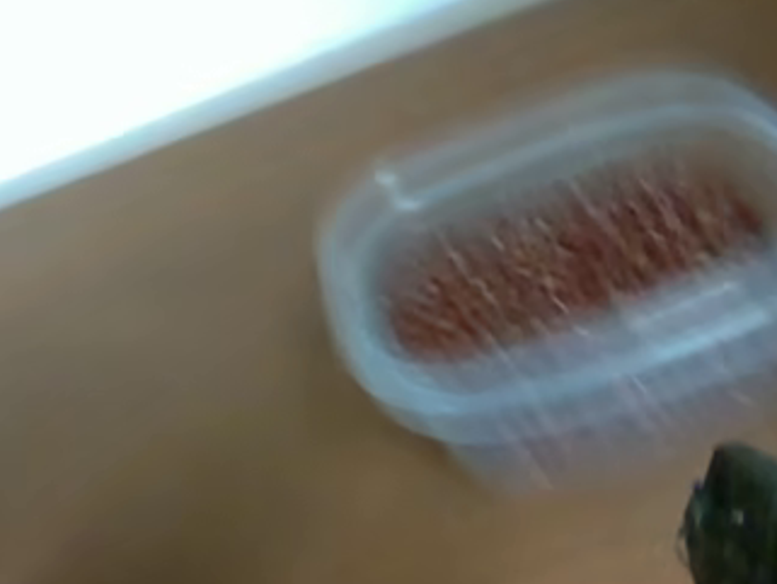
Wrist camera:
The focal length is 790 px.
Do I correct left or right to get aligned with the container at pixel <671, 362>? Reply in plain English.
The lateral correction needed for the container at pixel <671, 362> is to the right.
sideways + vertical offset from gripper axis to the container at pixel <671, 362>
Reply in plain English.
The alignment correction needed for the container at pixel <671, 362> in gripper coordinates is 92 millimetres to the right and 59 millimetres down.
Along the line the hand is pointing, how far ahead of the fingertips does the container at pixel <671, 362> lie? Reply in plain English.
Along the gripper's pointing direction, the container at pixel <671, 362> lies ahead of the fingertips by 102 millimetres.
